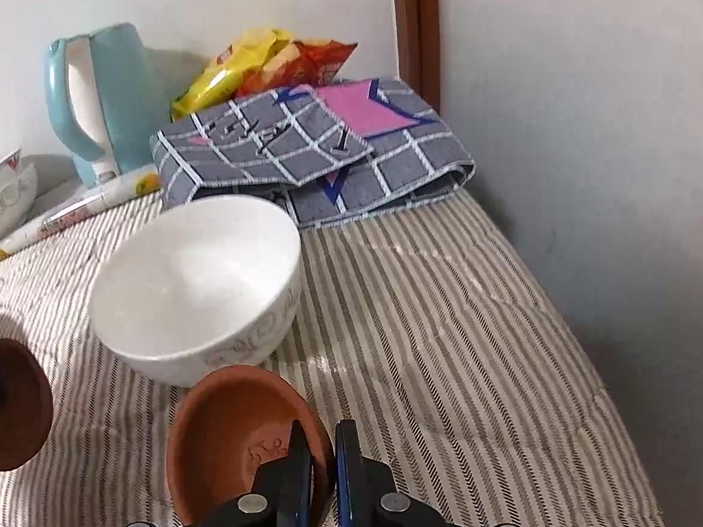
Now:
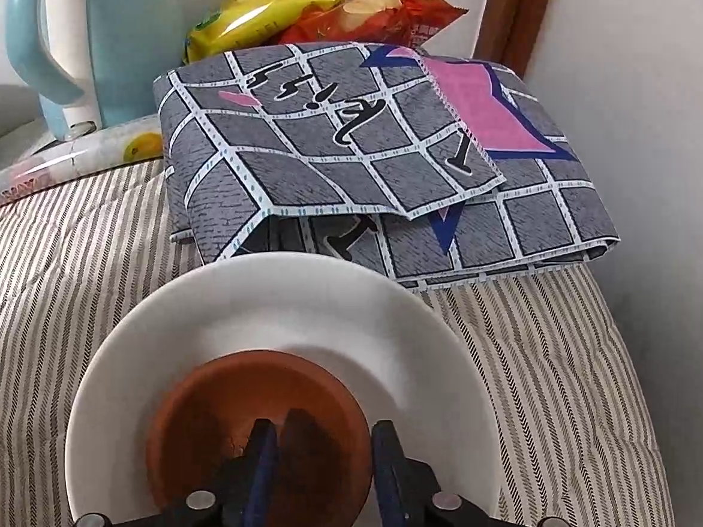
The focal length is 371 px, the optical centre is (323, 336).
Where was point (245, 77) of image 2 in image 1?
[203, 127]
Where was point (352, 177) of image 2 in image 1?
[262, 169]
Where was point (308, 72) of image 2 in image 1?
[240, 117]
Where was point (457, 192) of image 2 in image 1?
[334, 163]
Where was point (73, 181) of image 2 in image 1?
[103, 212]
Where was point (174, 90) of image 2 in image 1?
[160, 142]
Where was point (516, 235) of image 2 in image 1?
[386, 181]
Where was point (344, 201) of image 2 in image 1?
[247, 177]
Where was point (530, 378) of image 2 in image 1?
[400, 265]
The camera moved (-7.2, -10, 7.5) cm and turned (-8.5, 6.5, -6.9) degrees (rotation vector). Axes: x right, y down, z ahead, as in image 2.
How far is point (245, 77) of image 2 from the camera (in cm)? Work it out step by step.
In image 1: (203, 127)
Lens distortion: too large to triangulate
Depth ≈ 17.9 cm
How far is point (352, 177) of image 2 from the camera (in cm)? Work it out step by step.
In image 1: (262, 169)
Lens distortion: too large to triangulate
Depth ≈ 16.5 cm
